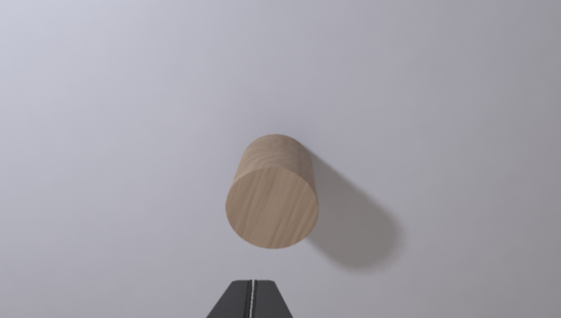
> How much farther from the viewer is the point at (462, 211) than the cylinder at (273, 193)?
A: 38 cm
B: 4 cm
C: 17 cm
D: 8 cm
D
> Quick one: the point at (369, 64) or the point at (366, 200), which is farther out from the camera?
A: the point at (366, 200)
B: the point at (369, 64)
A
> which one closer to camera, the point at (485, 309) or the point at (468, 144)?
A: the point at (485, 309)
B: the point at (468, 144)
B
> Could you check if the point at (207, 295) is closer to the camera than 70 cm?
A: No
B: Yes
B
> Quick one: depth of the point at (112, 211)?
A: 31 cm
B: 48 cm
A
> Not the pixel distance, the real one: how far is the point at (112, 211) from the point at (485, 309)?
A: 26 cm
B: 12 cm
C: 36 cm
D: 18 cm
C
